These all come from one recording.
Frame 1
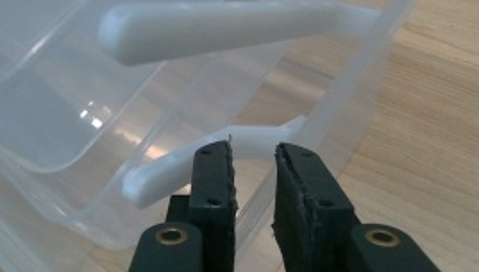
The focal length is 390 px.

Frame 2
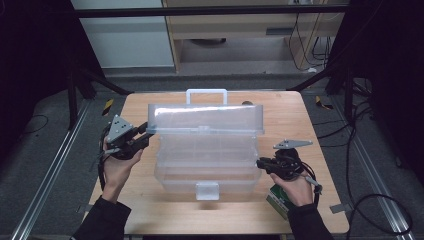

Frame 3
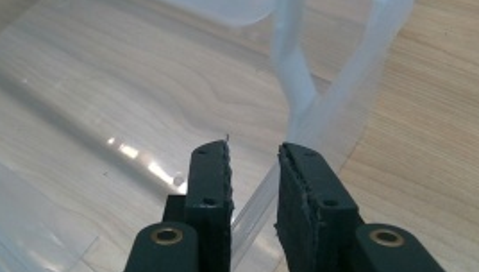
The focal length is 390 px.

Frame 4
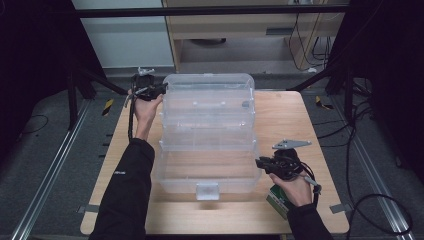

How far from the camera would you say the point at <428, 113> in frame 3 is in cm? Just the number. 23.2
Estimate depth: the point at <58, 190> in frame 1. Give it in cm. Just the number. 23.5
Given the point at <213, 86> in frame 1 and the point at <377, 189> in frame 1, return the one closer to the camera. point at <377, 189> in frame 1
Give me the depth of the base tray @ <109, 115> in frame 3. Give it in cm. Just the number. 26.5
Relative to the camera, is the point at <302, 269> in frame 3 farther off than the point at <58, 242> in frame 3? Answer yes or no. No.
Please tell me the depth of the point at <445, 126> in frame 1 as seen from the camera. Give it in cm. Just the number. 22.4
